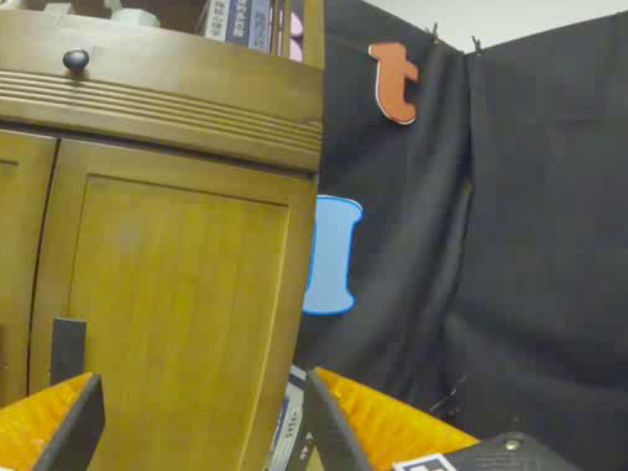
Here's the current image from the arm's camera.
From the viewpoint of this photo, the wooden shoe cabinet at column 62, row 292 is 31 cm away.
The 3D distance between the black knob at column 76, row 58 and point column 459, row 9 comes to 170 cm.
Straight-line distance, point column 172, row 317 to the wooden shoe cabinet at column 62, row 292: 11 cm.
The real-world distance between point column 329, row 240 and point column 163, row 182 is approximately 61 cm.
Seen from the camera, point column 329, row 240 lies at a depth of 93 cm.
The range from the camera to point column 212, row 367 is 39 cm.
